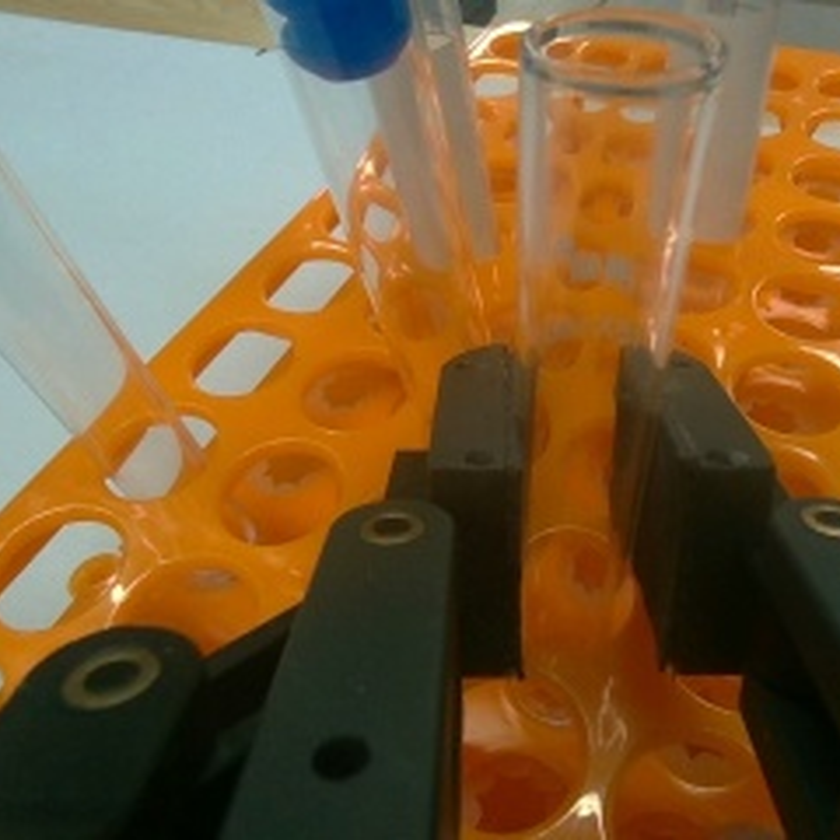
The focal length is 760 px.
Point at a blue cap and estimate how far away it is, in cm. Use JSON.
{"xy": [341, 36], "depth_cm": 7.0}
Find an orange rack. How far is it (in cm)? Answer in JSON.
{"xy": [603, 743], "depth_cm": 7.9}
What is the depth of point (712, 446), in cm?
7.9
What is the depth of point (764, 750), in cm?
7.2
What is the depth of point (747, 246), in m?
0.148
